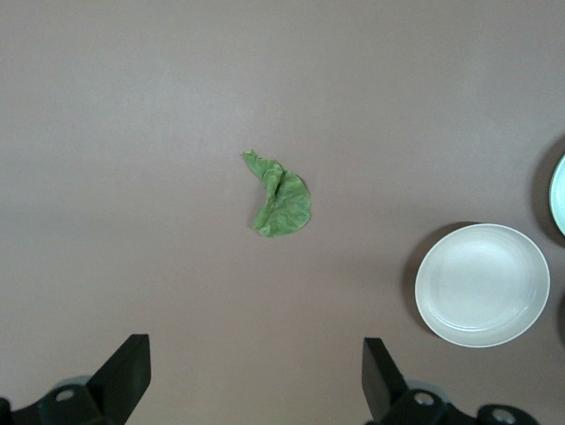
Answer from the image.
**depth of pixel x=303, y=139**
56.1 centimetres

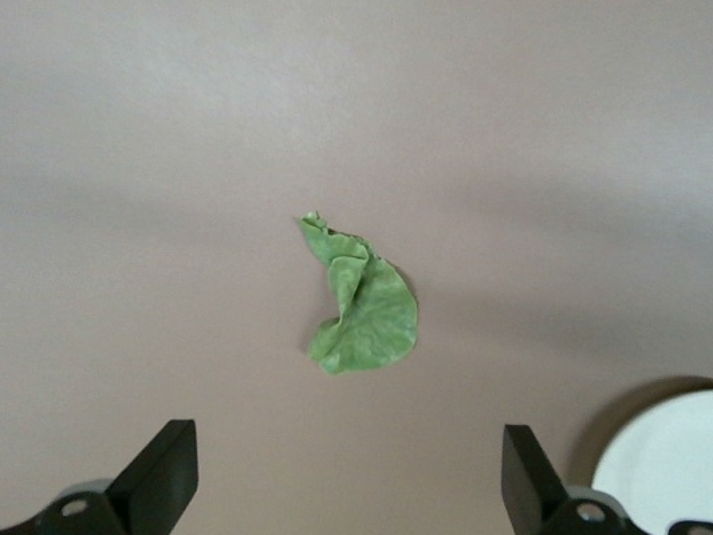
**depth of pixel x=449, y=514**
49.1 centimetres

